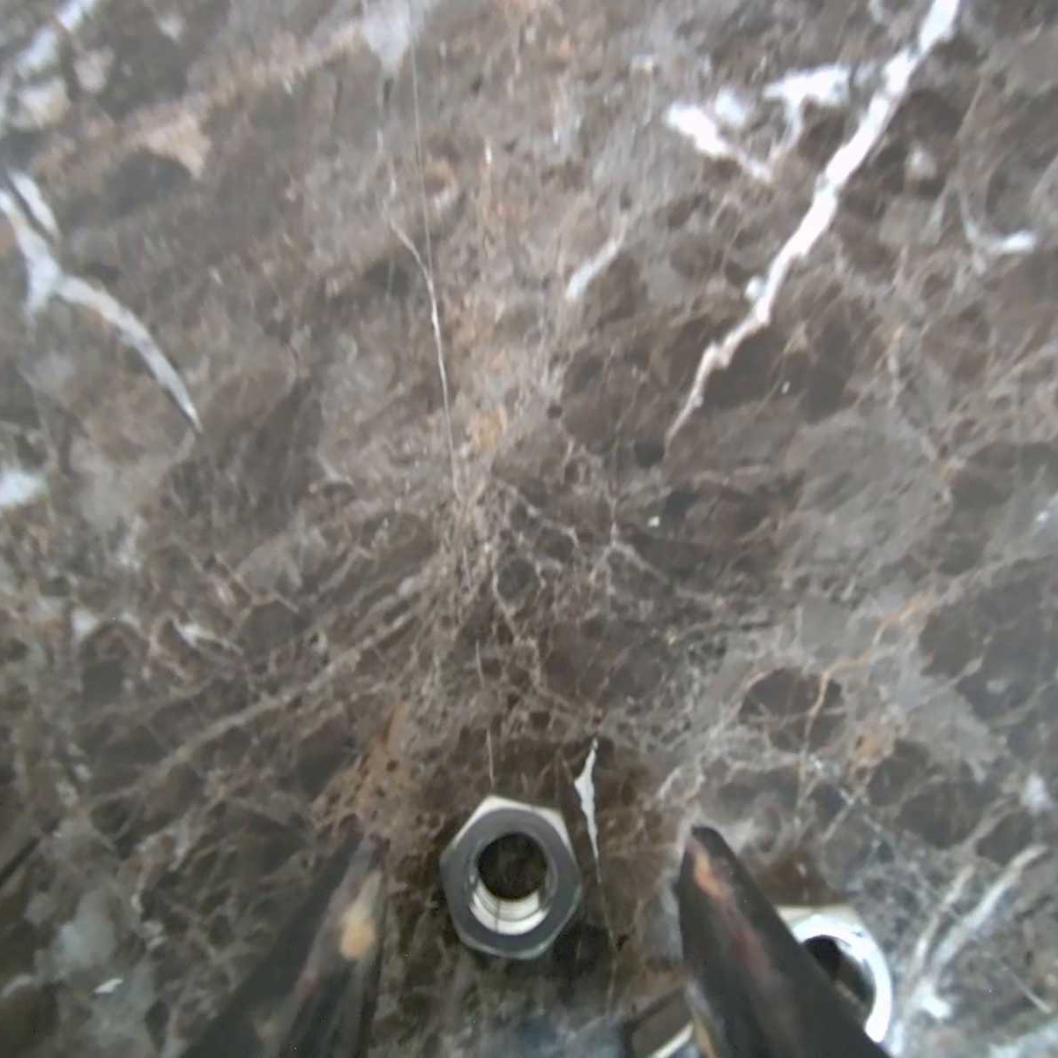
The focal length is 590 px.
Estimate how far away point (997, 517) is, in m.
0.119
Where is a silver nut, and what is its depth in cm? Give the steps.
Pixel: (506, 865)
Edges: (439, 863), (581, 895)
Size in pixels = sqrt((581 - 439)^2 + (895 - 863)^2) = 146 px
Real size ≈ 2.6 cm
Distance = focal length * real size / size in pixels = 590 * 2.6 / 146 = 10.5 cm
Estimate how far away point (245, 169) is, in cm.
13.3
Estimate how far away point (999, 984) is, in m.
0.104
